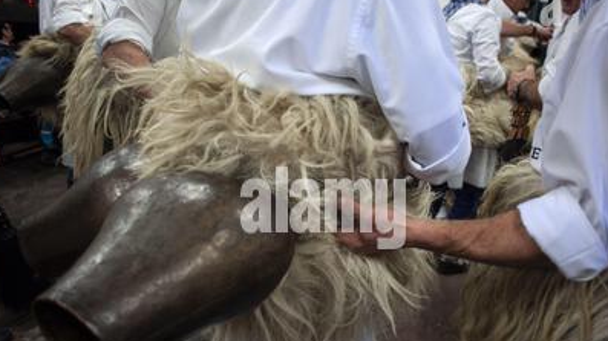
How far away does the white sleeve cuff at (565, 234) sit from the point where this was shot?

904 millimeters.

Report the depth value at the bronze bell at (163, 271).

875 millimeters.

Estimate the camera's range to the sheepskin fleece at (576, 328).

976 millimeters.

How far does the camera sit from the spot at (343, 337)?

1192 millimeters.

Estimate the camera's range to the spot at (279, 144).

1017 millimeters.

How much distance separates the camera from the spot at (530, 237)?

937 millimeters.

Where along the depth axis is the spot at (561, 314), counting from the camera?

1002 millimeters.

